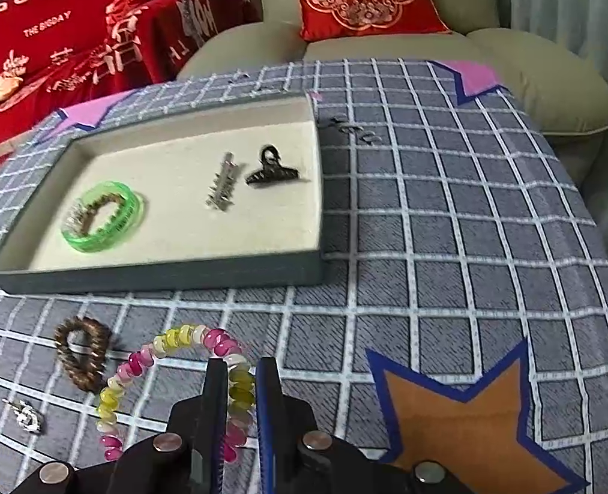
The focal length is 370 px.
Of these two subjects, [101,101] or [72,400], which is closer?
[72,400]

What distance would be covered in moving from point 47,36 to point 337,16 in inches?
54.37

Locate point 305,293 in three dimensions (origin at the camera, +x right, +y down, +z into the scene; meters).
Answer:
(0.001, 0.029, 0.236)

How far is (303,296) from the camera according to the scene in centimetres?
23.5

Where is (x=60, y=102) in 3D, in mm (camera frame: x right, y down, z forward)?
(-750, -488, 932)

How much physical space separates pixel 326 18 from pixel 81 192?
818 millimetres

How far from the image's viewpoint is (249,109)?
0.364 m

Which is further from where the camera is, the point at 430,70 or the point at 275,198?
the point at 430,70

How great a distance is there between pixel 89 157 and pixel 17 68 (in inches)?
65.74

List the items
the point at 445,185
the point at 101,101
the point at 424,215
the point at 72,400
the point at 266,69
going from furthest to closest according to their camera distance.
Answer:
the point at 101,101, the point at 266,69, the point at 445,185, the point at 424,215, the point at 72,400

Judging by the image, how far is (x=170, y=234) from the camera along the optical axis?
0.282 m

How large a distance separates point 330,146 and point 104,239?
0.220m

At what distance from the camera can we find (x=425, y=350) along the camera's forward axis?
0.203m

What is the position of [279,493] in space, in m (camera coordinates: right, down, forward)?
(-0.003, 0.047, 0.060)

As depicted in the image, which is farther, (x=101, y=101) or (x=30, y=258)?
(x=101, y=101)

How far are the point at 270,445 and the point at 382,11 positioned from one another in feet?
3.396

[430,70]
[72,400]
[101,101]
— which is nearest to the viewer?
[72,400]

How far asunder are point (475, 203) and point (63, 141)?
1.771 ft

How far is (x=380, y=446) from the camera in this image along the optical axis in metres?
0.170

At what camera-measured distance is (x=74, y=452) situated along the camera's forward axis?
17.0 centimetres

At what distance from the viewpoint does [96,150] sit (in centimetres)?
38.7

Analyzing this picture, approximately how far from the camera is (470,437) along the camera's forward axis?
6.54 inches

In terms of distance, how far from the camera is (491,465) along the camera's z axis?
15.4 centimetres
